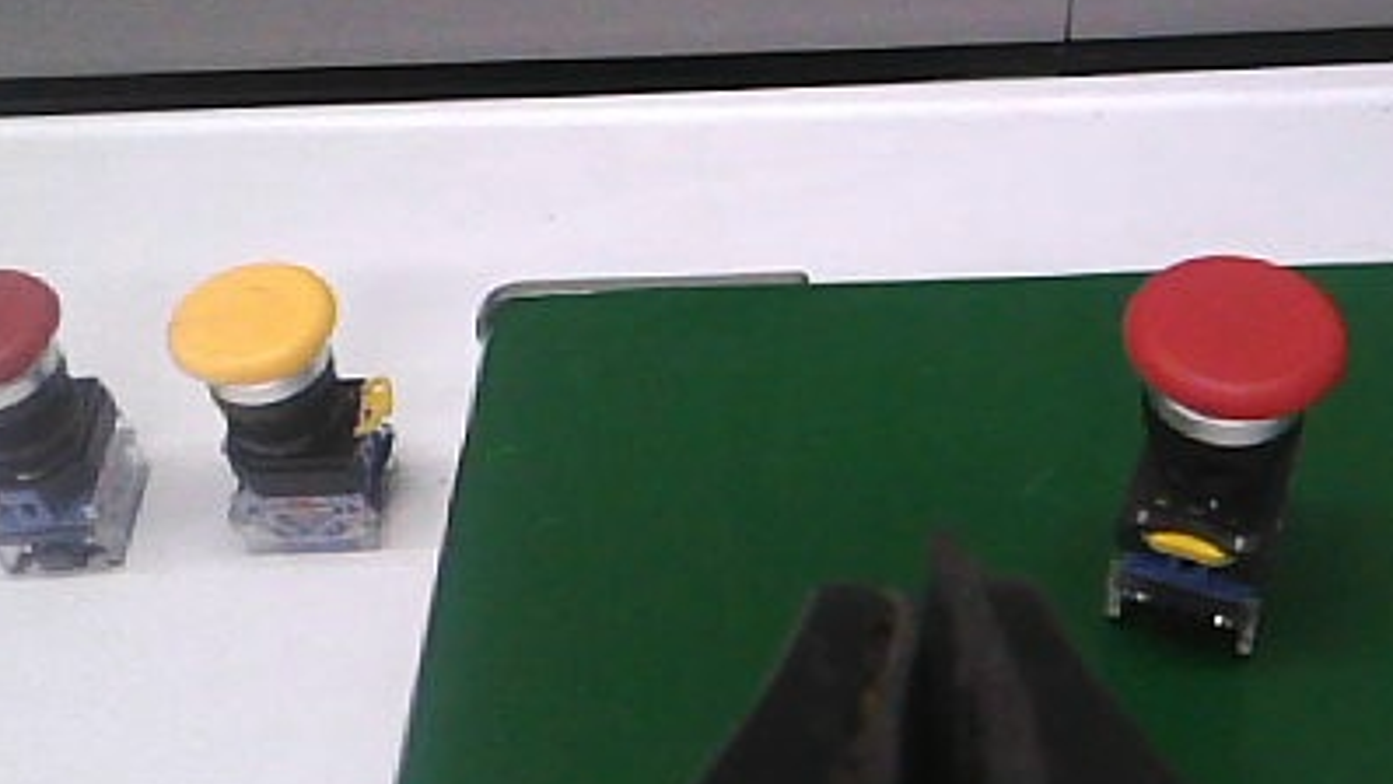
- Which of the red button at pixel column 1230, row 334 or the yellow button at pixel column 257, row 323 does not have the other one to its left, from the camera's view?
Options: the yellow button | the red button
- the yellow button
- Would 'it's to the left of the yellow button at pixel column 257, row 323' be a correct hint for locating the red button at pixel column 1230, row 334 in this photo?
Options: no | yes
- no
